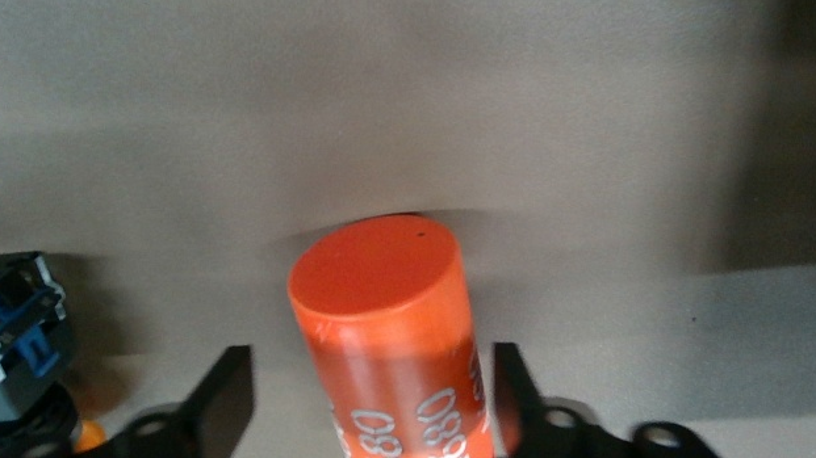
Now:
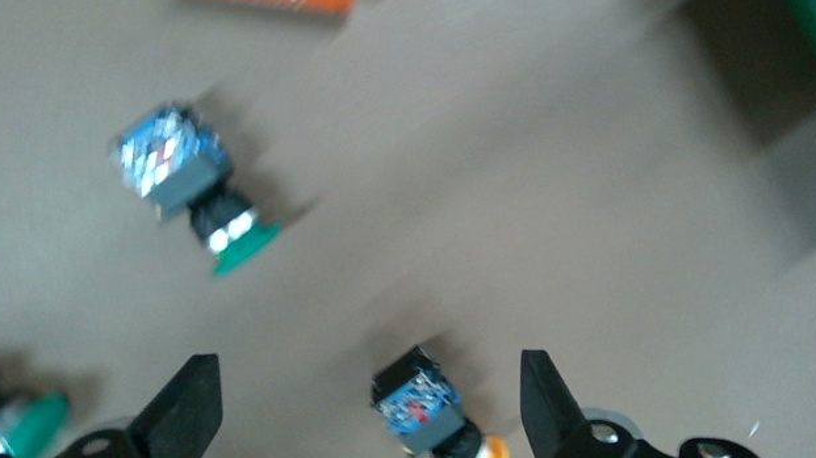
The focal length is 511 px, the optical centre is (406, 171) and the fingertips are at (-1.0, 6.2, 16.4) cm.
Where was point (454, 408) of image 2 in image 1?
[5, 390]
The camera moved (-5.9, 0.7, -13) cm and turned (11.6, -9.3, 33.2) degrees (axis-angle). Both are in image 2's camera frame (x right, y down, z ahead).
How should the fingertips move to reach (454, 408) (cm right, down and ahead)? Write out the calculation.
Same point in image 1: (5, 390)
Lens distortion: small
Without the rotation = (5, 390) rotated by (-11.6, 9.3, -33.2) degrees = (290, 677)
Shift in y = 677 - 408 = 269 px
Pixels from centre = 677 - 171 = 506 px
Depth = (focal length * move down - pixels from centre * move ahead) / shift = (511 * 0.7 - 506 * (-13)) / 269 = (357.7 - (-6578)) / 269 = 6935.7 / 269 = 25.8 cm
Right of the camera = (x - centre x) * depth / focal length = (454 - 406) * 25.8 / 511 = 2.4 cm
Down from the camera = (y - centre y) * depth / focal length = (408 - 171) * 25.8 / 511 = 12.0 cm
Offset = (right, down, depth) - fingertips = (2.4, 12.0, 25.8) - (-1.0, 6.2, 16.4) = (3.4, 5.8, 9.4) cm
Between the fingers? no
